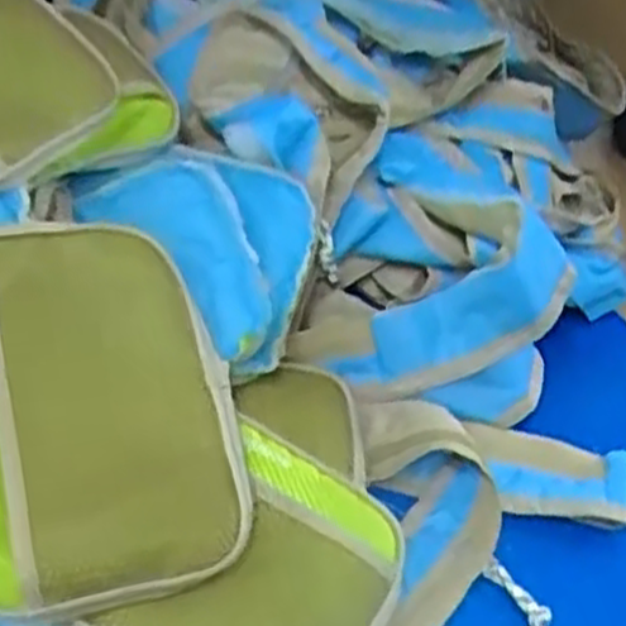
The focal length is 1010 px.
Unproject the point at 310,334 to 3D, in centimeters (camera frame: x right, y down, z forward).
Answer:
(-0.1, 1.2, 57.9)

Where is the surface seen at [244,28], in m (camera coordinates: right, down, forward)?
(-0.041, -0.174, 0.640)

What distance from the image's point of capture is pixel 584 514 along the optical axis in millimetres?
545

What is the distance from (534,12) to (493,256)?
1.543 ft

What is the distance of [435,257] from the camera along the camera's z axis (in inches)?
23.72

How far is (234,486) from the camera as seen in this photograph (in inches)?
18.93

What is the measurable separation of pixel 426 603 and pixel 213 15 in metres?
0.40

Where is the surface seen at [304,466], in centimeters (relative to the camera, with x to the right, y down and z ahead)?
(-0.5, 7.8, 51.5)

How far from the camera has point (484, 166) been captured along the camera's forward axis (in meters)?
0.66

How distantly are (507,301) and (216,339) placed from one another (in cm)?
15.6

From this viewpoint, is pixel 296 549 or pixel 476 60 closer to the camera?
pixel 296 549

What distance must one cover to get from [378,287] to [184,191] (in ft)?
0.43

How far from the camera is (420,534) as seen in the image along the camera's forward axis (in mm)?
541

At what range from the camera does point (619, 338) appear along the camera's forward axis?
0.67 metres

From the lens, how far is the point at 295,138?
22.91 inches

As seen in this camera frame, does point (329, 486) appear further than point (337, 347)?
No

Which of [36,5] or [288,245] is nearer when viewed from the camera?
[288,245]

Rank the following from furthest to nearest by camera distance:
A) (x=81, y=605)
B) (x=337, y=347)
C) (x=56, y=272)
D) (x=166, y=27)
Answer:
(x=166, y=27), (x=337, y=347), (x=56, y=272), (x=81, y=605)

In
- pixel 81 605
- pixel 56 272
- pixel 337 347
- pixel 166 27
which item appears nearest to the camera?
pixel 81 605

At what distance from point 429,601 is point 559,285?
18.5cm

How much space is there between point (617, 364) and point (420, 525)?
8.22 inches

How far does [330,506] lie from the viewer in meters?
0.51

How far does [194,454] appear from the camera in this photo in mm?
480
